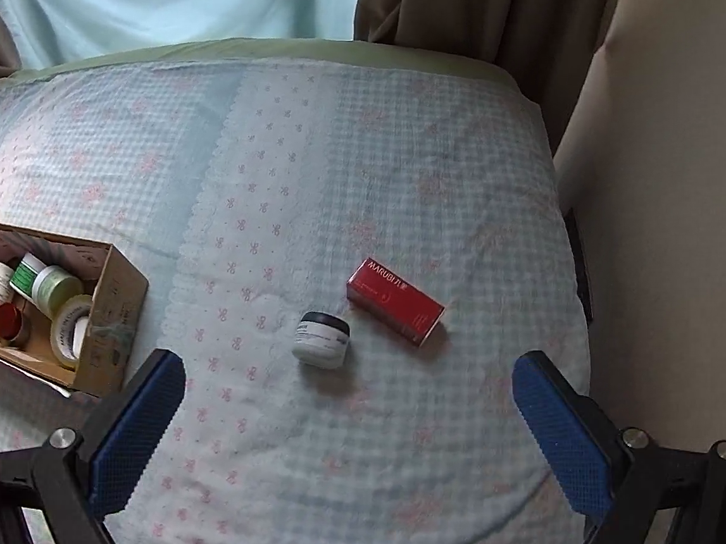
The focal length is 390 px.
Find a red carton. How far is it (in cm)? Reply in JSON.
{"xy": [375, 290], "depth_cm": 40.6}
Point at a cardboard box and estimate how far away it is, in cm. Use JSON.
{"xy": [55, 252], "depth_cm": 40.8}
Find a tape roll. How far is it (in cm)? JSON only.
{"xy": [62, 329], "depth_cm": 39.0}
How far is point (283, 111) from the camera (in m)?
0.595
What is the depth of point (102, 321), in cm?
35.2
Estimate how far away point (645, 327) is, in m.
0.436
